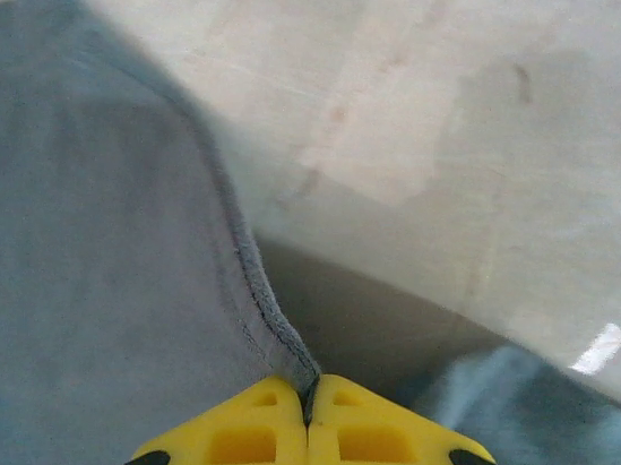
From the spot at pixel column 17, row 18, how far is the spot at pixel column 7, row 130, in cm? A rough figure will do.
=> 4 cm
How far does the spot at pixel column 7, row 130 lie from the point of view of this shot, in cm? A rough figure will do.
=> 18 cm
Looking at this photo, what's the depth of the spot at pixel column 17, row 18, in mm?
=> 162 mm
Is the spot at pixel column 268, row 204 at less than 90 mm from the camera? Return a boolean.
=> false
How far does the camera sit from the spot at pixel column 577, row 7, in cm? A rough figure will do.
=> 10 cm
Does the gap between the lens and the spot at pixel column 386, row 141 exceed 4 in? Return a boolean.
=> true
